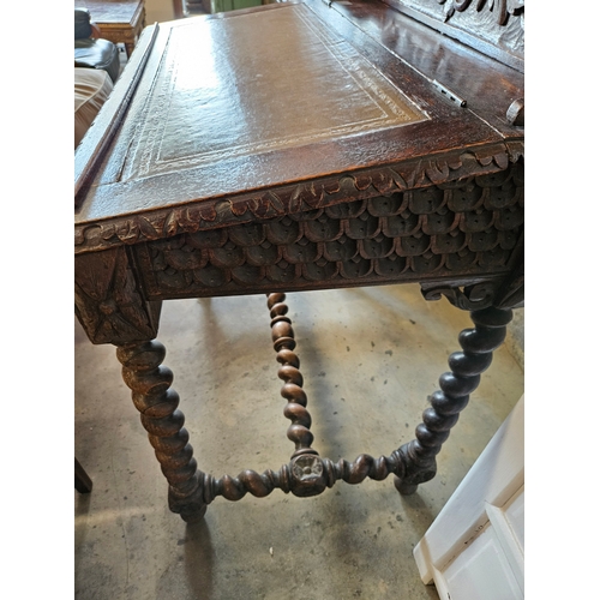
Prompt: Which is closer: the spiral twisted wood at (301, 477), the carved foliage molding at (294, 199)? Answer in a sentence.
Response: The carved foliage molding is in front.

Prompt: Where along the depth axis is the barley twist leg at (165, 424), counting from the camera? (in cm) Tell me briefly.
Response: 123.9 centimeters or so.

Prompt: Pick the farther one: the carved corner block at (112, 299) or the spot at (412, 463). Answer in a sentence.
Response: The spot at (412, 463) is the more distant one.

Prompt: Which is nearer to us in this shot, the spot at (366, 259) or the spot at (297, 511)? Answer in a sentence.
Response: The nearer one is the spot at (366, 259).

